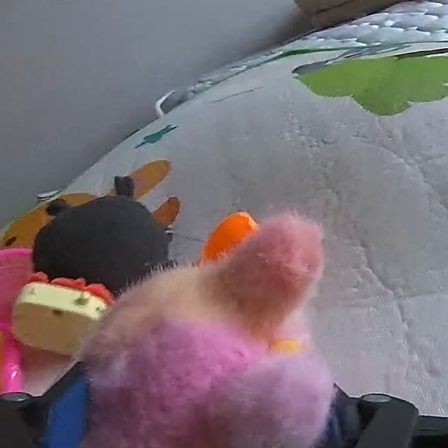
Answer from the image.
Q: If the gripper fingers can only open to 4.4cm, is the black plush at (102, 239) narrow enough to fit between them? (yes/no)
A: no
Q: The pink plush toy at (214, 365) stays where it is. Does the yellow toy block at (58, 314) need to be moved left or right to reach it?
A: right
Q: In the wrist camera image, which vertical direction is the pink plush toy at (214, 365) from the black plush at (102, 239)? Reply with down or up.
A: down
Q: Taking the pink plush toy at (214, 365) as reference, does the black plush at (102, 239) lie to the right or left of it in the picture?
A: left
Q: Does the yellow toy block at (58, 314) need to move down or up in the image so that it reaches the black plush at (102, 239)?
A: up
